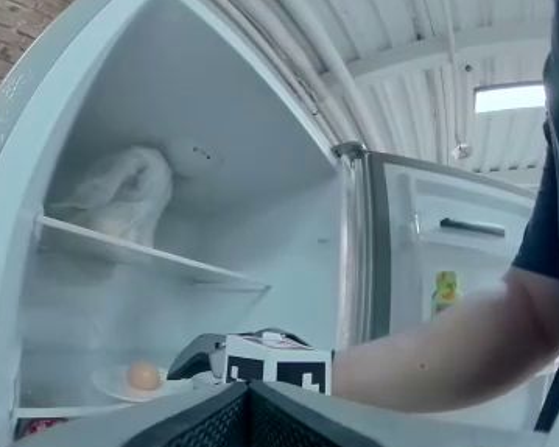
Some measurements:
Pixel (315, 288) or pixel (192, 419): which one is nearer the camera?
Pixel (192, 419).
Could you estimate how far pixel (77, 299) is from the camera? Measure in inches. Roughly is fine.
Roughly 14 inches from the viewpoint.
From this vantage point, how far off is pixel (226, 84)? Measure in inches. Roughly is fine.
That's 12 inches.
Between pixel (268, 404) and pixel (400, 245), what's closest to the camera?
The closer one is pixel (268, 404).
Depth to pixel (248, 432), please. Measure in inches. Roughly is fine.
Around 3 inches.
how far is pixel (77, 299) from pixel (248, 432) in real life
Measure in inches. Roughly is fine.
Straight line: 20 inches.
